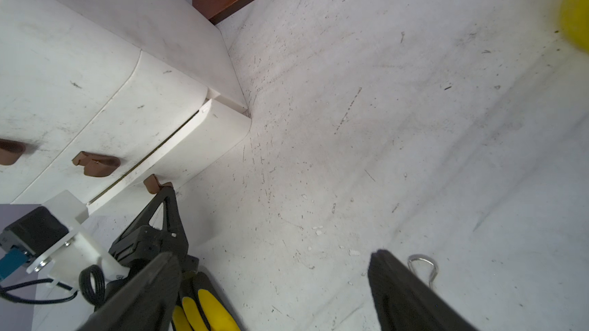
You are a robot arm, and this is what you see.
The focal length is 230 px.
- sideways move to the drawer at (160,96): 104 mm to the left
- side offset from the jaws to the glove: 62 mm to the left
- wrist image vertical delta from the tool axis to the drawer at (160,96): 21 mm up
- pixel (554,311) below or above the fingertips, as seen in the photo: below
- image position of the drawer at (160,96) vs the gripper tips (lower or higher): higher
